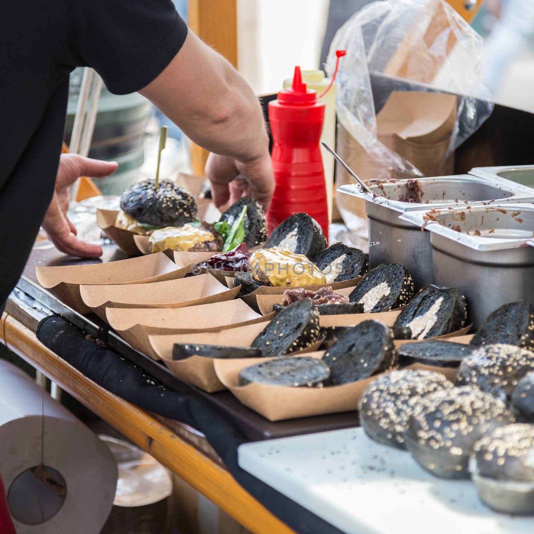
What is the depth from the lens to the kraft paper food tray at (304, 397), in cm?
198.8
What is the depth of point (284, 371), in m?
2.01
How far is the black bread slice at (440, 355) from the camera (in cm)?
205.2
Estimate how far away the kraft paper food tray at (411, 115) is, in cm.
281.0
